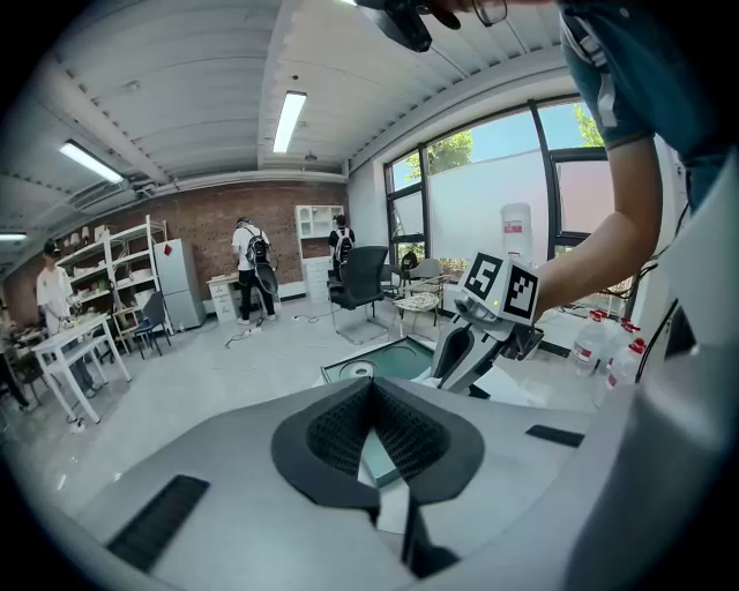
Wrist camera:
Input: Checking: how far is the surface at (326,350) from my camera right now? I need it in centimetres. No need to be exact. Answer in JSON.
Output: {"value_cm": 172}
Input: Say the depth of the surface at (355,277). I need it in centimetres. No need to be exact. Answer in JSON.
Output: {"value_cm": 168}
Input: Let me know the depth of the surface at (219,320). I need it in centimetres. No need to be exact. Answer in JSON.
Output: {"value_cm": 241}
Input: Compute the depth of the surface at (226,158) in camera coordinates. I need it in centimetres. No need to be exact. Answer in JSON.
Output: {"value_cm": 207}
